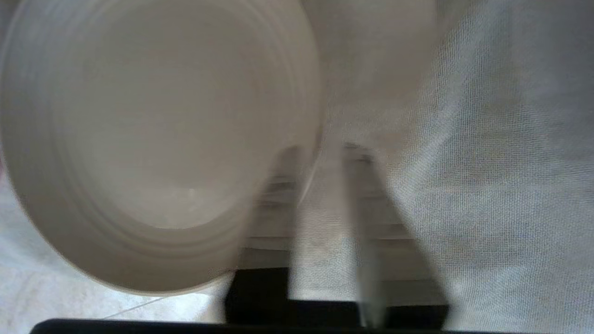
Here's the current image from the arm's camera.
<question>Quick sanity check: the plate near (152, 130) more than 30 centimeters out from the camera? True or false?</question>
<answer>false</answer>
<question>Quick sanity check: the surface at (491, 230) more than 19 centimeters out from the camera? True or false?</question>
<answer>false</answer>
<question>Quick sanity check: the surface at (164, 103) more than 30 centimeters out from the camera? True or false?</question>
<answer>false</answer>
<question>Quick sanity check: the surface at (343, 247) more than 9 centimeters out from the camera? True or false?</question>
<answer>true</answer>
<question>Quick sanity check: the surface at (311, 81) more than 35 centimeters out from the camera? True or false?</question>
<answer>false</answer>
